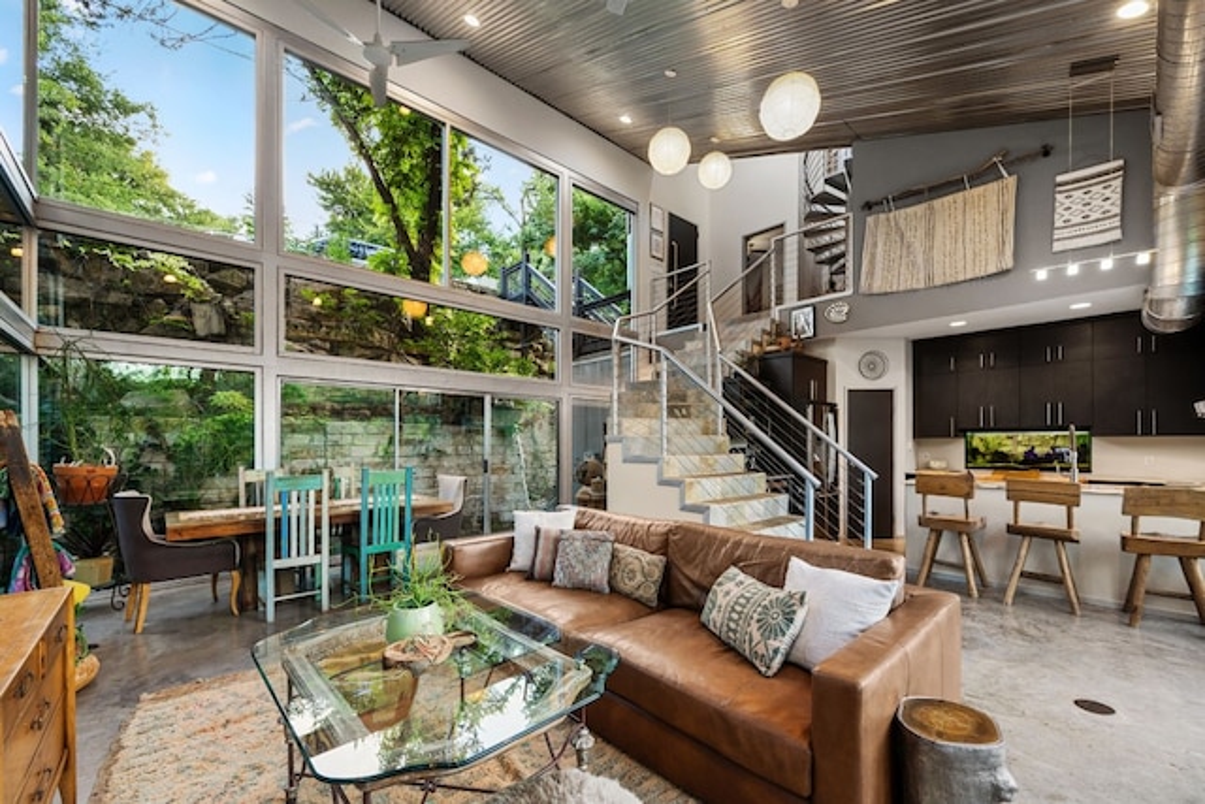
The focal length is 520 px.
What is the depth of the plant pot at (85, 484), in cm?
333.8
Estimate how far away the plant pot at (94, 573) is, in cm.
378.9
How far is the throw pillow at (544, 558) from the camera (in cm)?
320.5
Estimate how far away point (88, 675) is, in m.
2.682
